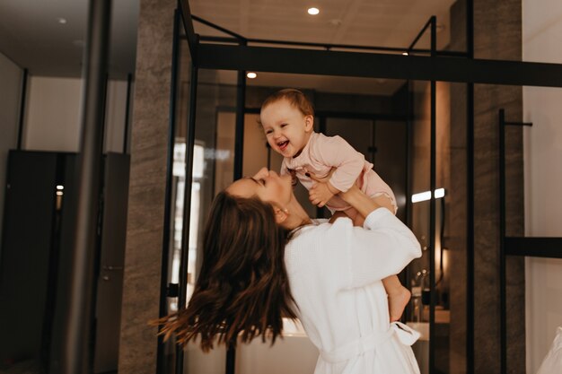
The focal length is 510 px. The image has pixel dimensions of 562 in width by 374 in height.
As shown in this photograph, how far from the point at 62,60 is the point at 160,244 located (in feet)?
9.74

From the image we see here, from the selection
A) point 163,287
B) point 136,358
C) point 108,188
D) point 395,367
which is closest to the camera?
point 395,367

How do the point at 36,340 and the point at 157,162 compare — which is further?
the point at 36,340

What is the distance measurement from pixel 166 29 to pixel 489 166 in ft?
7.11

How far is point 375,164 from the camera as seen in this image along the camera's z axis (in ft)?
10.9

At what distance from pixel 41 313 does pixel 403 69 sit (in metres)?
4.60

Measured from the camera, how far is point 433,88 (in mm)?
3027

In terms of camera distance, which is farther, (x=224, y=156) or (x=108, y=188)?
(x=108, y=188)

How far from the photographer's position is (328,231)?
121 centimetres

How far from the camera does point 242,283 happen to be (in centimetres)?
127

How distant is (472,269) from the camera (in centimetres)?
307

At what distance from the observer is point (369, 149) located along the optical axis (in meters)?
3.33

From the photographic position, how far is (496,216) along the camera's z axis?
10.2 feet

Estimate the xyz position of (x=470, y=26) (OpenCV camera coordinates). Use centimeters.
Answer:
(120, -101, 320)

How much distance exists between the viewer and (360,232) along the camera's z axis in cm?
118

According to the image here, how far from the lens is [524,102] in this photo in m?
3.10

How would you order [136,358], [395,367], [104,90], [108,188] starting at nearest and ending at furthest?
[104,90], [395,367], [136,358], [108,188]

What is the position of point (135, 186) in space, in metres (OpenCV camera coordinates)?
(-0.88, -0.01, 3.06)

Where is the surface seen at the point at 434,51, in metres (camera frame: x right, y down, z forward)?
(0.96, -0.84, 3.15)

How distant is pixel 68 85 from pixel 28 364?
2976 mm

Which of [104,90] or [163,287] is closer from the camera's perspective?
[104,90]

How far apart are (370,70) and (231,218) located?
516 millimetres

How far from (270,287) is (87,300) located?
37.2 inches
